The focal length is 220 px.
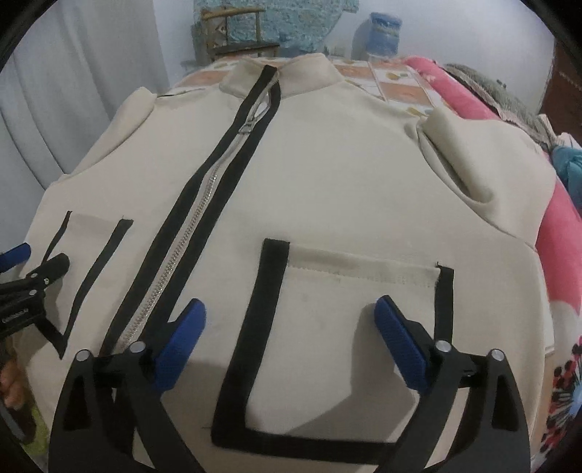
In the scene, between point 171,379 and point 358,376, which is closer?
point 171,379

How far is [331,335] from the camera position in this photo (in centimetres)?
10.4

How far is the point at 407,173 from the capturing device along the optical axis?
172 mm

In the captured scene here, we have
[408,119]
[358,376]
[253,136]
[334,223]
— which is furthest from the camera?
[408,119]

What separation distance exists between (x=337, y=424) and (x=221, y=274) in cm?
10.4

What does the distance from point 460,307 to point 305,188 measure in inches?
5.46

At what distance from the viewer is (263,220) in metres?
0.147

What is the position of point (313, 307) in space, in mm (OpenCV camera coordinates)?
(13, 35, 114)

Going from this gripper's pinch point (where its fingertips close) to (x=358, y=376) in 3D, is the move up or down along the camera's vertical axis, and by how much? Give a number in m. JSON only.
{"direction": "down", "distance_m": 0.030}

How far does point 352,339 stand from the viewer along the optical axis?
0.336 ft

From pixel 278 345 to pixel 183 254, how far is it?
3.28 inches

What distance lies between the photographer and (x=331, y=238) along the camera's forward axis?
0.454 ft

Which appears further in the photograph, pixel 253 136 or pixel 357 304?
pixel 253 136

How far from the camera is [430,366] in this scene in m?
0.059

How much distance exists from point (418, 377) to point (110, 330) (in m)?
0.165

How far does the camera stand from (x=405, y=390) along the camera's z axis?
85 millimetres

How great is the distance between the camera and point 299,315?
0.111 m

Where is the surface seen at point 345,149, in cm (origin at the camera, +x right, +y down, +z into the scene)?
(5.1, -8.3, 18.7)

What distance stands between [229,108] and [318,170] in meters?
0.163

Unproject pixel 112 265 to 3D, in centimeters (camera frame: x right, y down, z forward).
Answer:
(-13.0, 1.8, 12.7)

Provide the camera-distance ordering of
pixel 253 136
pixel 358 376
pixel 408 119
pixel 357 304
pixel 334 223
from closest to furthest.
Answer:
pixel 358 376
pixel 357 304
pixel 334 223
pixel 253 136
pixel 408 119

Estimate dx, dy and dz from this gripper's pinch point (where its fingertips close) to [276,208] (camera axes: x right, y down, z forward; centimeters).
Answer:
(-0.9, -5.9, 2.3)

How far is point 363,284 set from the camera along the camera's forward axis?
12.1 cm

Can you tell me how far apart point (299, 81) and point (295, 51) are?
174.7 centimetres

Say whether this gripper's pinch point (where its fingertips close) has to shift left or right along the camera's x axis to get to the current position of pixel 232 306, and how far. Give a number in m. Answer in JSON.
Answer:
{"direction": "left", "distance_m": 0.032}

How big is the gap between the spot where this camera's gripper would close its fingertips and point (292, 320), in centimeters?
2.0
